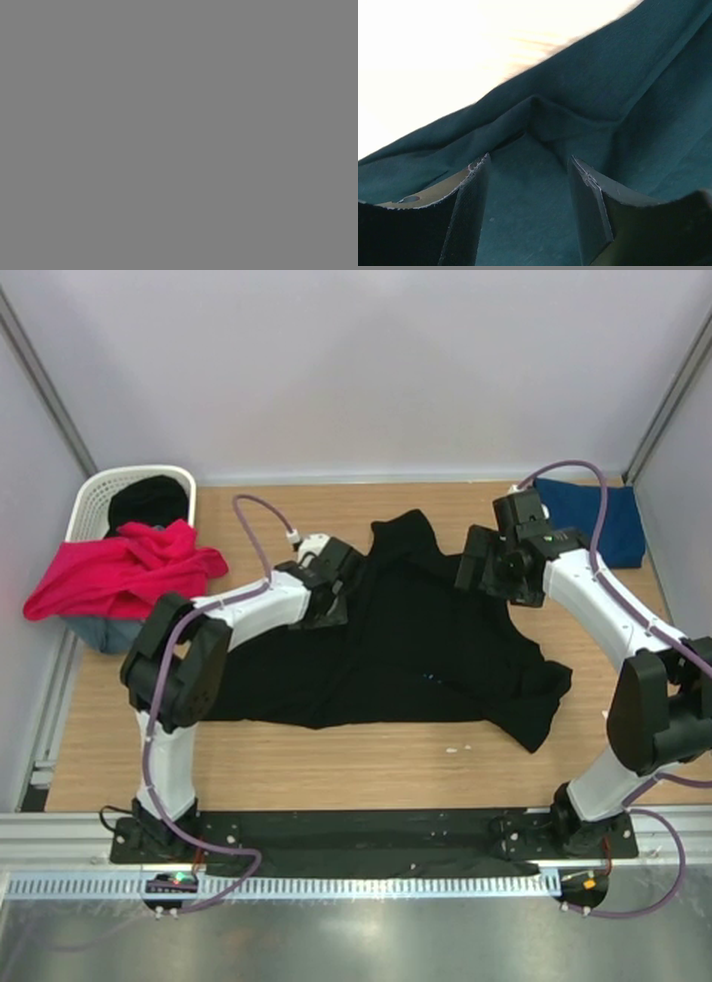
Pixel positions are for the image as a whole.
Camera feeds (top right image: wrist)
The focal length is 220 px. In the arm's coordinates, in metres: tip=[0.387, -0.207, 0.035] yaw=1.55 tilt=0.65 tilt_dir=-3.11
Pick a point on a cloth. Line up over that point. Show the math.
Cloth: pixel (540, 119)
Going straight down, the gripper lands at: (531, 156)
Gap right in the image ≈ 0.007 m
Gap up in the image ≈ 0.028 m
Image right, in the arm's axes = (cos(yaw), sin(yaw)) = (cos(1.55), sin(1.55)) = (0.021, 1.000)
Image up, in the arm's axes = (-sin(yaw), cos(yaw)) = (-1.000, 0.021)
Move = gap right × image right + gap up × image up = 0.007 × (0.021, 1.000) + 0.028 × (-1.000, 0.021) = (-0.028, 0.008) m
Target = tip + move = (0.387, -0.207) + (-0.028, 0.008) = (0.359, -0.199) m
Length of the move = √((-0.028)² + 0.008²) = 0.029 m
Already lined up (within 0.02 m)? 0.029 ≥ 0.02, so no
